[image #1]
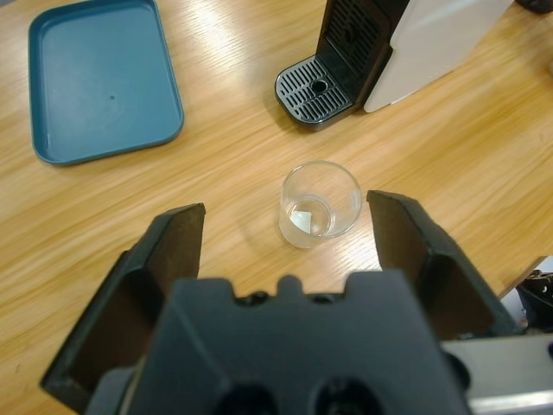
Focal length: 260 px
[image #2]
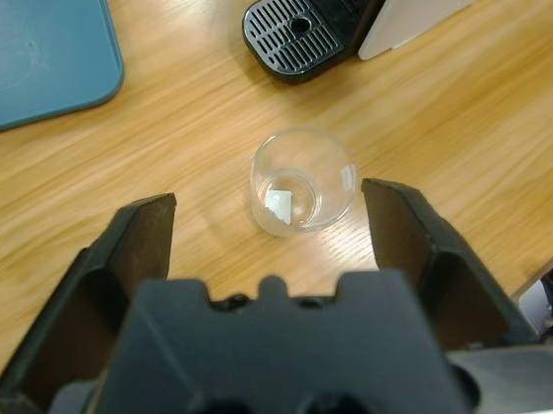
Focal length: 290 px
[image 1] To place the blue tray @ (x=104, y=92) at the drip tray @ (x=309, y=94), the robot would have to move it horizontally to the right in the image.
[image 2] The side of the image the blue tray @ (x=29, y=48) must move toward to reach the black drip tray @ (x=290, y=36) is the right.
